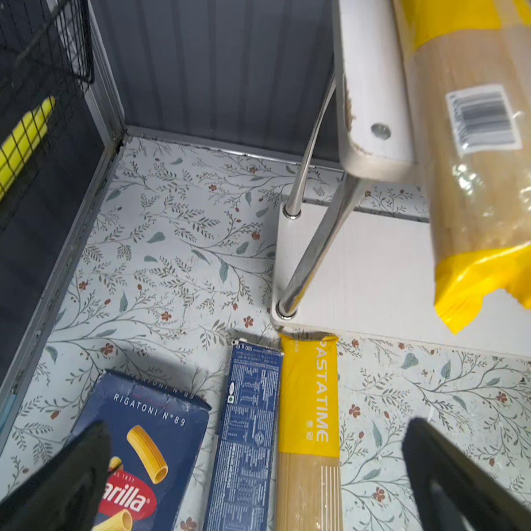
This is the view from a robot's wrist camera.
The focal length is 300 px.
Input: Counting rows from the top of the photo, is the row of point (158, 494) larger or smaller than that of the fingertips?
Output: The row number is larger for point (158, 494).
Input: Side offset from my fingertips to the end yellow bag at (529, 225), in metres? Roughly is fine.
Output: That's 0.10 m right.
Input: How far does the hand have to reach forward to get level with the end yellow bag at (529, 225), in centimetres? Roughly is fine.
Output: Still 5 cm.
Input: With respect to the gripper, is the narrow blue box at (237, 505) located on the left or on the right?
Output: I'm going with left.
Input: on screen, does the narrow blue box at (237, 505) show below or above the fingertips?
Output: In the photo, the narrow blue box at (237, 505) is below the fingertips.
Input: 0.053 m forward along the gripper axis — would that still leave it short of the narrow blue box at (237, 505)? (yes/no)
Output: yes
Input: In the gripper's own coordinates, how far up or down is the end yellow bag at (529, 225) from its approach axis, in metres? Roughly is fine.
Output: The gripper should go 0.05 m up.
